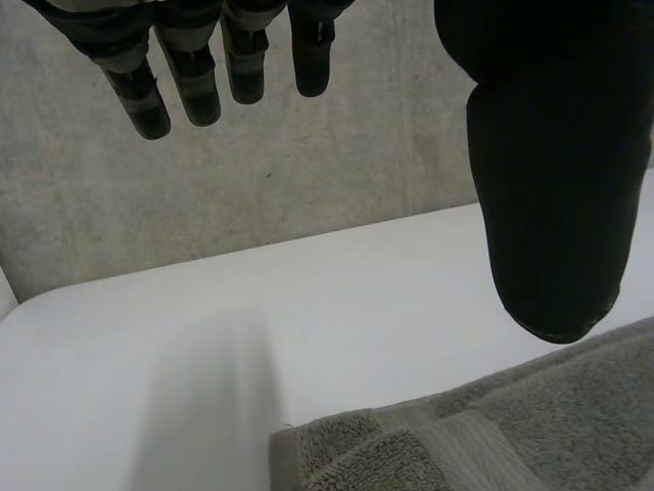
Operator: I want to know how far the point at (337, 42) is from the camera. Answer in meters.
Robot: approximately 0.527 meters
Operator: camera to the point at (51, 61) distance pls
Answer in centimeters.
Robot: approximately 45.8 centimeters
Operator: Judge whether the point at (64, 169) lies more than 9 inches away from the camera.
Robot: yes
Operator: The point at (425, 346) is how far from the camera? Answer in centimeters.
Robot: approximately 31.7 centimeters
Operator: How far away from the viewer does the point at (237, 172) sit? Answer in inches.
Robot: approximately 21.6 inches
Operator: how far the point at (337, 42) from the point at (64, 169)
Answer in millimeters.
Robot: approximately 384 millimeters
